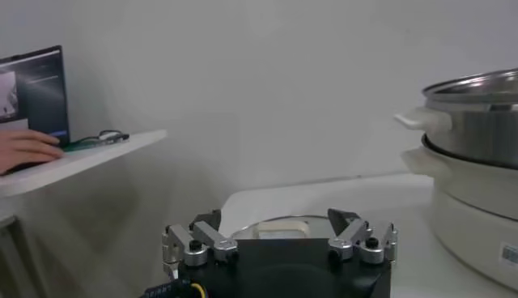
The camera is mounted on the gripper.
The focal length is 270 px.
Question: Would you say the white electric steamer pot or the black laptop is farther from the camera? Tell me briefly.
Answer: The black laptop, I'd say.

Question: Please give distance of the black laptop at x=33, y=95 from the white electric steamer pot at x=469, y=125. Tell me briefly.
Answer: Somewhere around 0.917 m.

